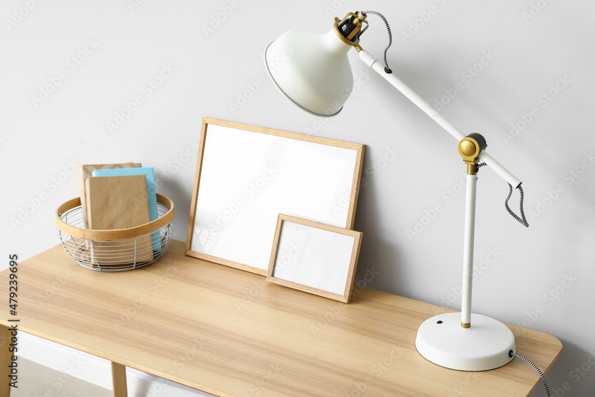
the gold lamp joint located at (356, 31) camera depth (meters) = 1.217
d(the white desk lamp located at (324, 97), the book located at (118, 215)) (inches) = 21.7
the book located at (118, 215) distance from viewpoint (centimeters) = 158.0
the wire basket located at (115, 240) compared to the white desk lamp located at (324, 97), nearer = white desk lamp
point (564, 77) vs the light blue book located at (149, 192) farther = light blue book located at (149, 192)
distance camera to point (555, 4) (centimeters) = 125.2
